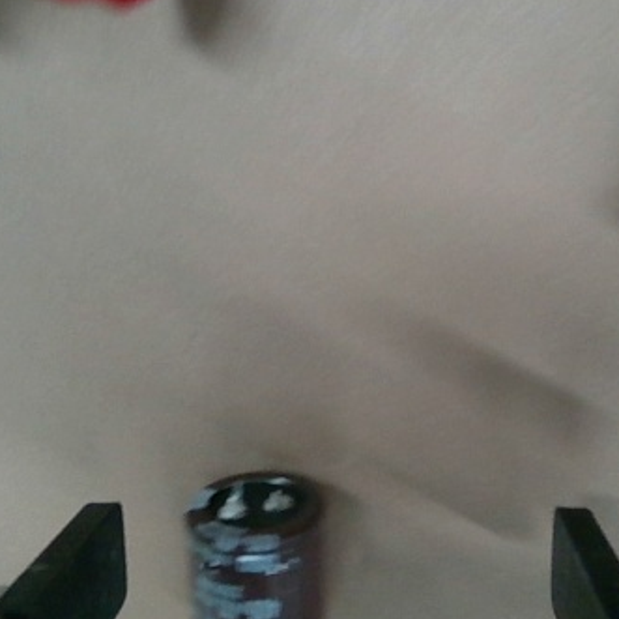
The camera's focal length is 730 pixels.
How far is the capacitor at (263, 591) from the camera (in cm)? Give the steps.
Physical span ≈ 2.8 cm
Endpoints: (193, 591), (322, 591)
Span in pixels = 322 − 193 = 129 px
Distance from the camera = focal length × physical span / span in pixels = 730 × 2.8 / 129 = 15.8 cm
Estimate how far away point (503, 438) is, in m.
0.158
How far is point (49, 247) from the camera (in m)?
0.171
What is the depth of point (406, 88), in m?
0.145
